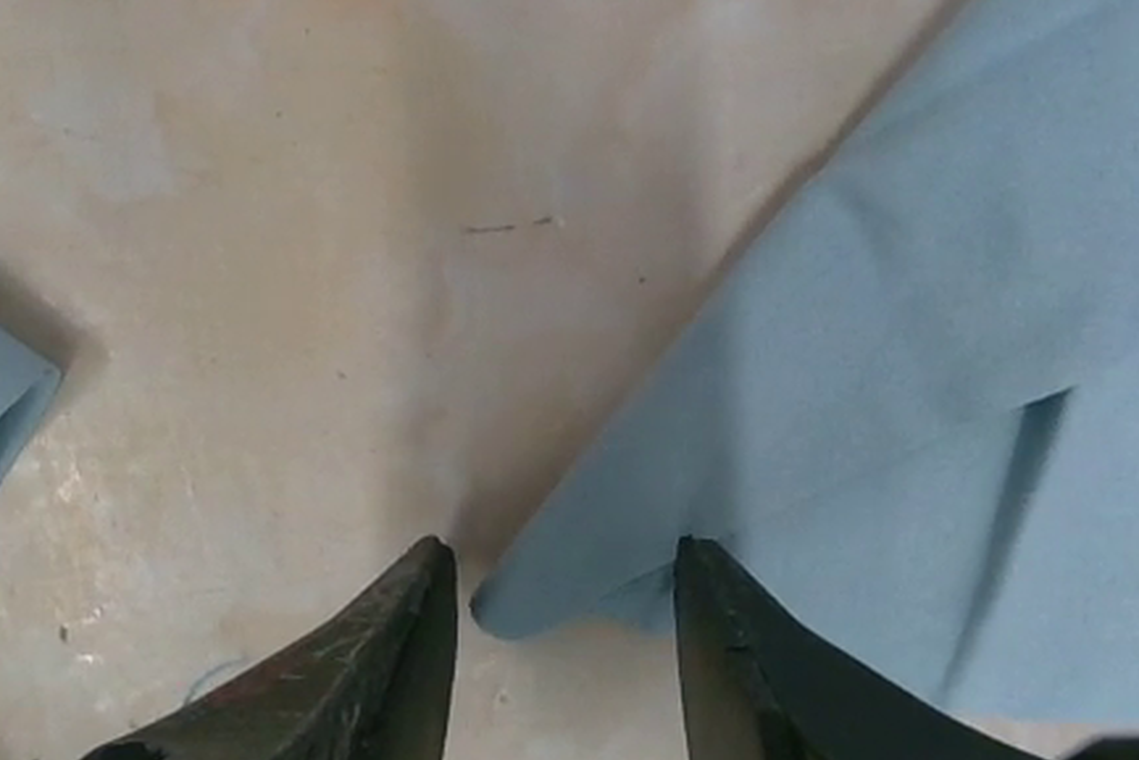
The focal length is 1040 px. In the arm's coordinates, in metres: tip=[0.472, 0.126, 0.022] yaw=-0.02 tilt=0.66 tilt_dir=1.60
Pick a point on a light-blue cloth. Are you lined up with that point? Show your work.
Light-blue cloth: pixel (1014, 406)
Spot straight below the gripper: (571, 556)
Gap right in the picture ≈ 0.061 m
Gap up in the picture ≈ 0.023 m
Picture right, in the arm's axes = (cos(yaw), sin(yaw)) = (cos(-0.02), sin(-0.02)) = (1.000, -0.020)
Picture up, in the arm's axes = (-sin(yaw), cos(yaw)) = (0.020, 1.000)
Move = gap right · picture right + gap up · picture up = 0.061 · (1.000, -0.020) + 0.023 · (0.020, 1.000) = (0.061, 0.022) m
New position = tip + move = (0.472, 0.126) + (0.061, 0.022) = (0.533, 0.148) m
Length of the move = √(0.061² + 0.022²) = 0.065 m
Lined up (within 0.02 m)? 0.065 ≥ 0.02, so no
